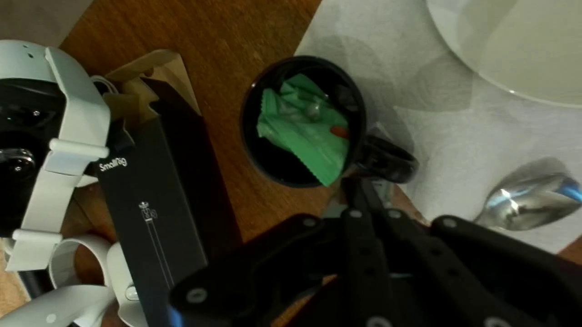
Please tell me the depth of the spoon at x=529, y=202 as seen from the camera. Give it in cm. Digits only.
23.8
Ignore everything else; how wide is the green packet at x=303, y=134? Give it in cm. Digits only.
7.2
How far is the green packet at x=303, y=134 from me, looking through this camera? Give it in cm. Digits only.
21.4
